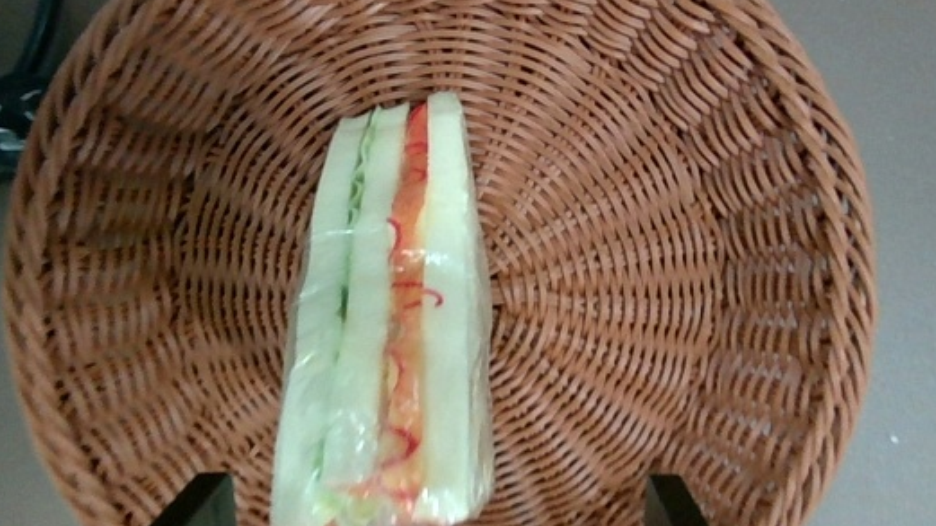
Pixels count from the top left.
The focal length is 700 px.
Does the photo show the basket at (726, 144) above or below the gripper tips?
above

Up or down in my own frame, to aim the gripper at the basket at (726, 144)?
up

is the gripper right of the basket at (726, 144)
no

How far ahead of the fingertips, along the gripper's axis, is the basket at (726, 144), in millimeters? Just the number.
103

